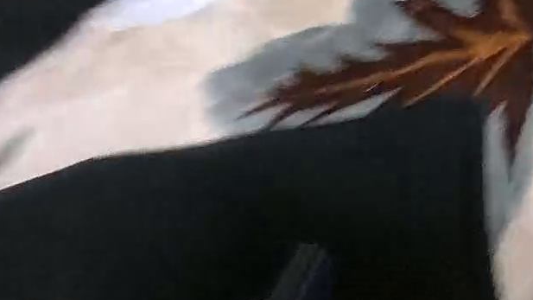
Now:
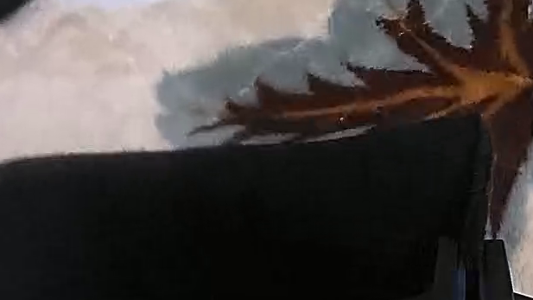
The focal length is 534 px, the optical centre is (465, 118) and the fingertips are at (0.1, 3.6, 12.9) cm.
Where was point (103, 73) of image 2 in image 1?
[154, 78]
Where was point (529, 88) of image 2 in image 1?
[529, 43]
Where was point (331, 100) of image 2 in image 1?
[361, 73]
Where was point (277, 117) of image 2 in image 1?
[317, 92]
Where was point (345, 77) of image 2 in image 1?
[372, 53]
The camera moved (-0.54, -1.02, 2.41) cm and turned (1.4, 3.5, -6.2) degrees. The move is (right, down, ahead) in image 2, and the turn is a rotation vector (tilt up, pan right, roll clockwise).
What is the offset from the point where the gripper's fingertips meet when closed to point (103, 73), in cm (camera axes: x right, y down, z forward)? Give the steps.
Same point in image 1: (154, 78)
Lens distortion: too large to triangulate
Depth ≈ 15.7 cm
Right of the camera ≈ -12.8 cm
Down from the camera ≈ -1.6 cm
From the fingertips = (right, down, depth) − fingertips = (-12.8, -1.6, 15.7) − (0.1, 3.6, 12.9) = (-12.9, -5.2, 2.8) cm
Would the fingertips close on that exact spot? no
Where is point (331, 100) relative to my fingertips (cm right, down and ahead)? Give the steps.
Same point in image 1: (361, 73)
Lens distortion: too large to triangulate
Depth ≈ 15.6 cm
Right of the camera = (x − centre x) × depth ÷ focal length = (331 − 465) × 15.6 ÷ 534 = -3.9 cm
Down from the camera = (y − centre y) × depth ÷ focal length = (100 − 118) × 15.6 ÷ 534 = -0.5 cm
From the fingertips = (right, down, depth) − fingertips = (-3.9, -0.5, 15.6) − (0.1, 3.6, 12.9) = (-4.0, -4.1, 2.7) cm
Would the fingertips close on that exact spot? no
